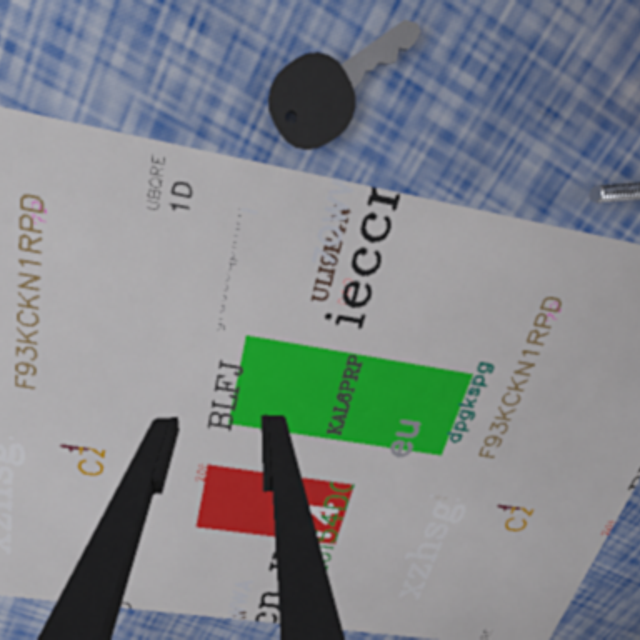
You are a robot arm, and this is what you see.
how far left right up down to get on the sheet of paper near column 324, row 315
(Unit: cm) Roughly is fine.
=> right: 4, up: 1
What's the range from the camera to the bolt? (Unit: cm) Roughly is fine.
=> 15
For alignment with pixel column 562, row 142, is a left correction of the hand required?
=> no
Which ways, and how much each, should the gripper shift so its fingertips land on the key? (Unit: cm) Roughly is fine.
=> right: 3, up: 8, forward: 6
